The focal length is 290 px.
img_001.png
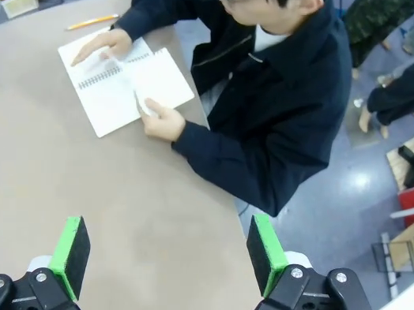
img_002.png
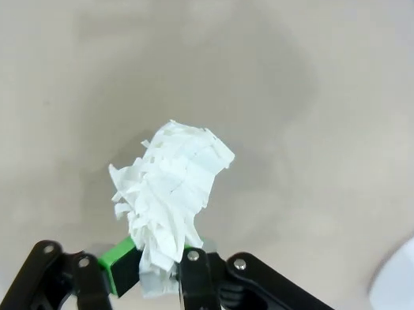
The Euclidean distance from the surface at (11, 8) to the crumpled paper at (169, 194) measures 127 mm.
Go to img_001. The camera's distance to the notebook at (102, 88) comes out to 633 mm.
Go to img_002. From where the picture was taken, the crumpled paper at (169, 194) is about 128 mm away.
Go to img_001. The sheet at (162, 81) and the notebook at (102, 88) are 146 mm apart.
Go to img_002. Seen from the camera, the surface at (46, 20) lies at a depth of 118 mm.
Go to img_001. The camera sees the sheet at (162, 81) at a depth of 666 mm.
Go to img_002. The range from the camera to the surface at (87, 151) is 156 mm.
